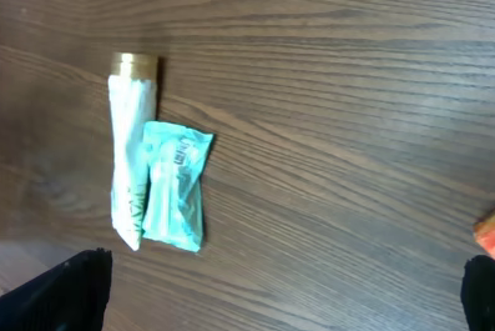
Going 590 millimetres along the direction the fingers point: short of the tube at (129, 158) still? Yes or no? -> no
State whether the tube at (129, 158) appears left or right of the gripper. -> left
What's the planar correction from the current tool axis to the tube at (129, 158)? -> 168 millimetres left, 136 millimetres down
